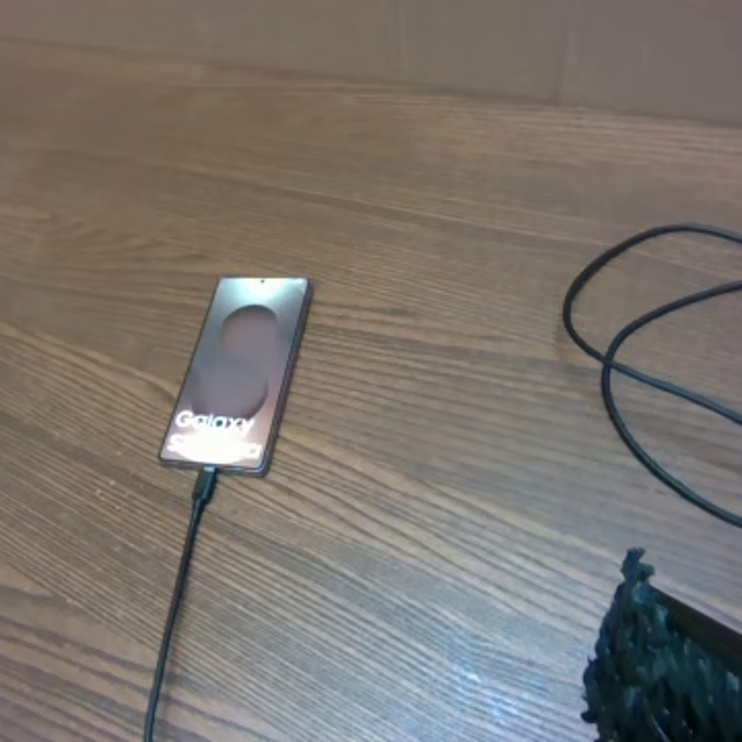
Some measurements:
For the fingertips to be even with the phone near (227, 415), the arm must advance 0.34m.
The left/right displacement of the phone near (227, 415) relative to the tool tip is 0.04m to the left.
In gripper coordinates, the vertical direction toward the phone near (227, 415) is down.
